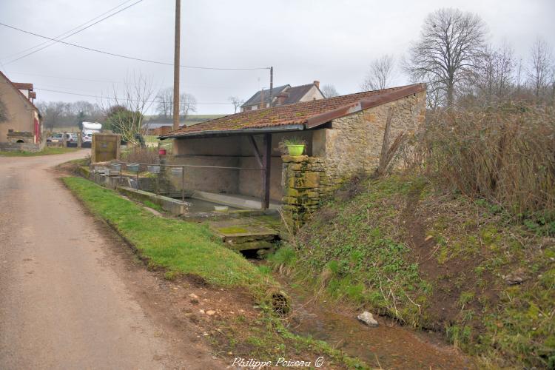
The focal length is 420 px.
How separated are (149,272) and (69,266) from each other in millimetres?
1138

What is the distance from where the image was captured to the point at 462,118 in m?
7.12

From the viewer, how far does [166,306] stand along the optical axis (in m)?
4.81

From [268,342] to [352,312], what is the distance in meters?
2.36

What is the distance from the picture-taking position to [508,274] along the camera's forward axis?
5238 millimetres

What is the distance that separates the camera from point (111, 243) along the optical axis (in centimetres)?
744

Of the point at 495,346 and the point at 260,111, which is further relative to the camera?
the point at 260,111

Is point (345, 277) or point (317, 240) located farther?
point (317, 240)

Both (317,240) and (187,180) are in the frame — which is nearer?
(317,240)

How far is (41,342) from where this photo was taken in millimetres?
3736

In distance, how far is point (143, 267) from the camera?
20.4ft

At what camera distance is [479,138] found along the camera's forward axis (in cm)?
669

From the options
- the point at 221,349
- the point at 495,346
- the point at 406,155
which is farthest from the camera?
the point at 406,155

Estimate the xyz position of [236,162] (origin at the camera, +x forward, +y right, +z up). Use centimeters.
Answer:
(1612, -158, 87)

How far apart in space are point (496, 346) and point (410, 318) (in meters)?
1.21

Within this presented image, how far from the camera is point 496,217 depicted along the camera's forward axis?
610cm

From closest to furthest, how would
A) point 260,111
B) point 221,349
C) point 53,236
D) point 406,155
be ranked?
point 221,349 < point 53,236 < point 406,155 < point 260,111

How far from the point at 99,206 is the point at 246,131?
4.23 meters

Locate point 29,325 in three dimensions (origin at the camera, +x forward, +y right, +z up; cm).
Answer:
(404, -240, -136)

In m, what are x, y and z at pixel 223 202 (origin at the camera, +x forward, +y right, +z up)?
(14.23, -1.83, -0.59)

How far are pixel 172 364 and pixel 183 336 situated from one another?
54 centimetres

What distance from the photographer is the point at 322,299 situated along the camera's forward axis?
6.74 metres

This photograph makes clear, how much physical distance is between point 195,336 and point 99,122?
2372 inches
